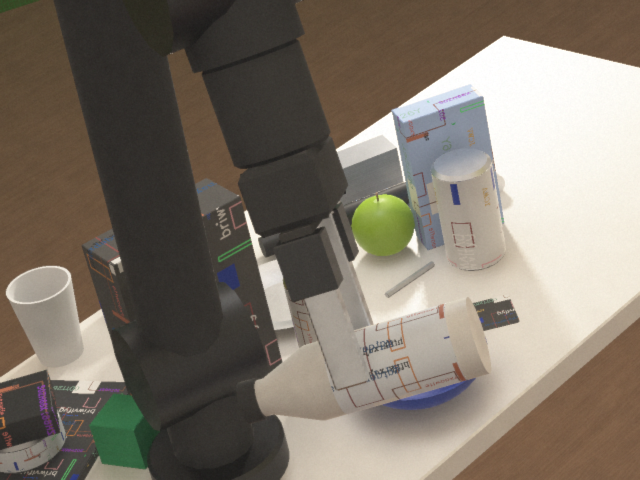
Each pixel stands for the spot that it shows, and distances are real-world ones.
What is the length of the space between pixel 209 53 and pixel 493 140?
1.071 metres

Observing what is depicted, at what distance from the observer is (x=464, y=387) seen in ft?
5.687

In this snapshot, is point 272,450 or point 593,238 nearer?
point 272,450

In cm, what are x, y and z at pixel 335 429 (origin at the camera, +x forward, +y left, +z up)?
(176.5, -1.5, -18.8)

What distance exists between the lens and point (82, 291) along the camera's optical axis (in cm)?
389.3

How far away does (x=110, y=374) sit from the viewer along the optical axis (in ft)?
6.307

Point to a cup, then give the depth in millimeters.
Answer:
[48, 314], 1909 millimeters

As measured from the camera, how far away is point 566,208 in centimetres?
202.5

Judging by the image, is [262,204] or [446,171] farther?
[446,171]

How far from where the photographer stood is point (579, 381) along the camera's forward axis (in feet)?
10.779

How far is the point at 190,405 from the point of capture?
1.636 m

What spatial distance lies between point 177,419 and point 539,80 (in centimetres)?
85.6

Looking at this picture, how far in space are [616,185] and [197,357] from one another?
0.642 m

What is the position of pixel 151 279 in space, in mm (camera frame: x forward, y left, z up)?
(1564, 148, -35)

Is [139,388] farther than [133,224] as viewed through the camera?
Yes

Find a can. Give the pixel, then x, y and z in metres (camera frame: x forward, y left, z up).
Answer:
(468, 209), at (1.908, -0.159, 0.033)

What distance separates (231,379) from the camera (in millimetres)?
1644

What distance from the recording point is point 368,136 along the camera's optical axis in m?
2.259

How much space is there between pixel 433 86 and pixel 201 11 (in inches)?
48.33
